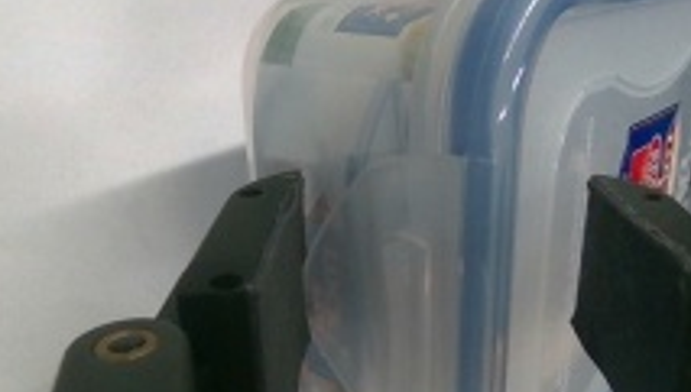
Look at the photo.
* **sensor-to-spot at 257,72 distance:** 0.127 m
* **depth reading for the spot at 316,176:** 0.113 m
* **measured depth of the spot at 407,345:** 0.097 m
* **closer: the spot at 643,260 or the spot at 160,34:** the spot at 643,260
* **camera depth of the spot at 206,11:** 0.160 m
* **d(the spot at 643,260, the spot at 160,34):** 0.106 m
